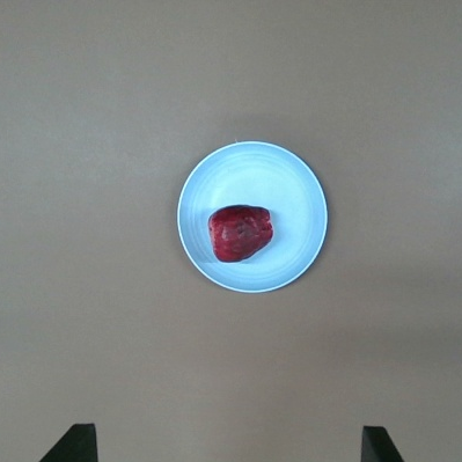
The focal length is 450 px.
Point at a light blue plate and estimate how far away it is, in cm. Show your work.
Pixel: (251, 173)
Edge pixels: (199, 270), (305, 164)
Size in the image = √((305 − 199)² + (270 − 164)²) = 150 px
Real size ≈ 19.7 cm
Depth = focal length × real size / size in the image = 450 × 19.7 / 150 = 59.1 cm
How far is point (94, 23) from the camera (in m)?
0.579
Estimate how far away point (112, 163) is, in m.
0.610
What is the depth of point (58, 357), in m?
0.662
